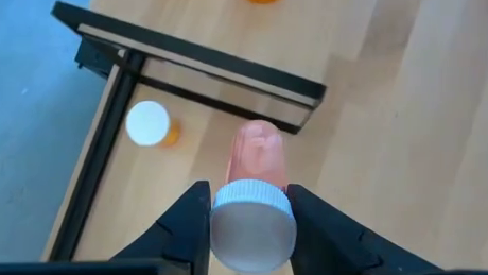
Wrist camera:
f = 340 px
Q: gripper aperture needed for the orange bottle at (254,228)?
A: It measures about 2.0 centimetres.
